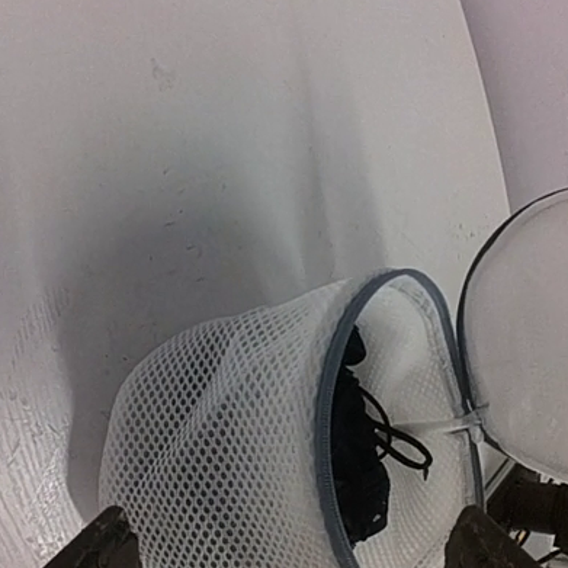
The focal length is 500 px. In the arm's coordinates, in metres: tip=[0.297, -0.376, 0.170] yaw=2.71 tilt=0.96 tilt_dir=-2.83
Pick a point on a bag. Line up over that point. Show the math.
Bag: pixel (224, 449)
Spot straight below the gripper: (46, 429)
Error right in the picture ≈ 0.028 m
Error up in the picture ≈ 0.007 m (measured in the arm's xy plane; from this camera angle, the point appears below the landing spot)
Picture right, in the arm's axes = (cos(yaw), sin(yaw)) = (cos(2.71), sin(2.71)) = (-0.908, 0.418)
Picture up, in the arm's axes = (-sin(yaw), cos(yaw)) = (-0.418, -0.908)
Move = error right · picture right + error up · picture up = 0.028 · (-0.908, 0.418) + 0.007 · (-0.418, -0.908) = (-0.028, 0.005) m
New position = tip + move = (0.297, -0.376) + (-0.028, 0.005) = (0.269, -0.371) m
Length of the move = √((-0.028)² + 0.005²) = 0.028 m
Lined up before the move (within 0.02 m)? 0.028 ≥ 0.02, so no
